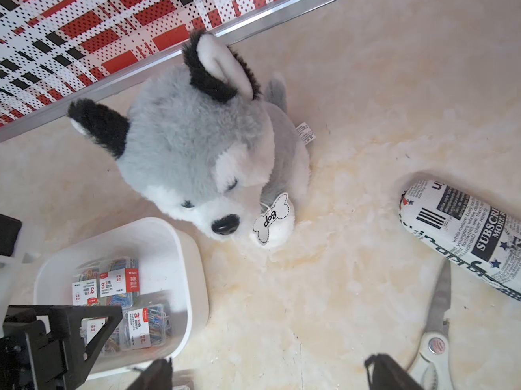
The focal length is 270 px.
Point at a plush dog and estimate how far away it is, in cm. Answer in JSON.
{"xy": [207, 147], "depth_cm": 16.0}
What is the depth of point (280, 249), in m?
0.351
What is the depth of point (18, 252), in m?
0.222
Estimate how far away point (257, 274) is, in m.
0.355
